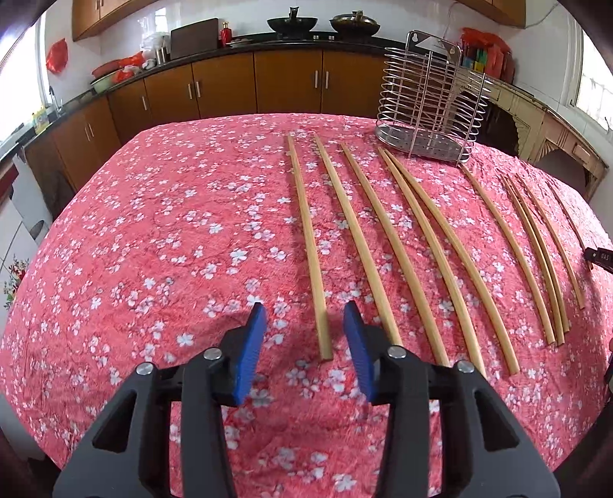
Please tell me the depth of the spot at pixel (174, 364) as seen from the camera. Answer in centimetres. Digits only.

10.2

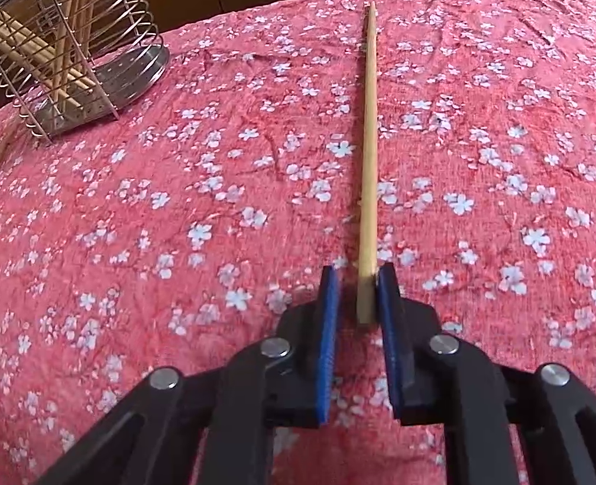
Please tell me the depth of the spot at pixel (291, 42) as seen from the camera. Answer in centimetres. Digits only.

23.2

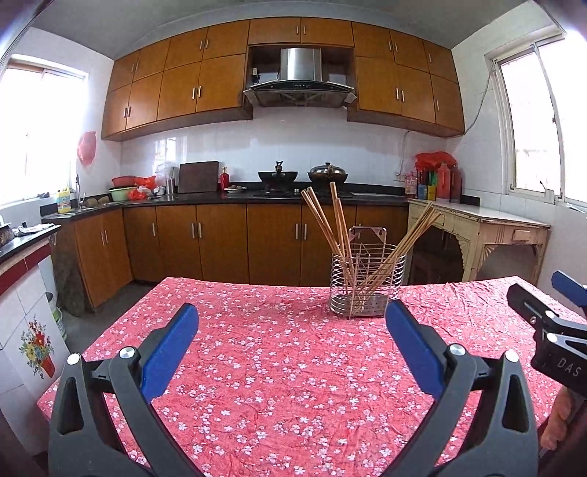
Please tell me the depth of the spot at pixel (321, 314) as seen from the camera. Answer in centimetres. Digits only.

42.5

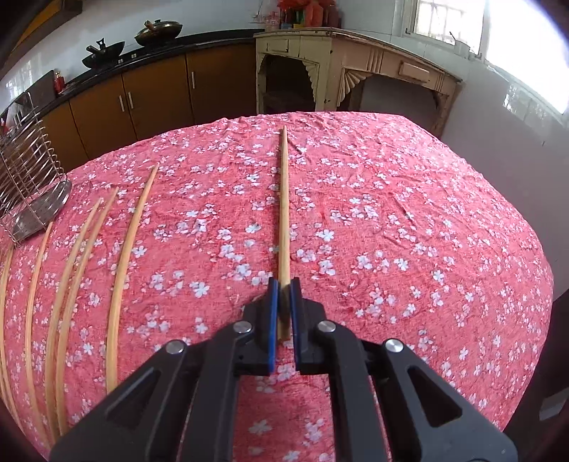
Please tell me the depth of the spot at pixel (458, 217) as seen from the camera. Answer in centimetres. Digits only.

18.5

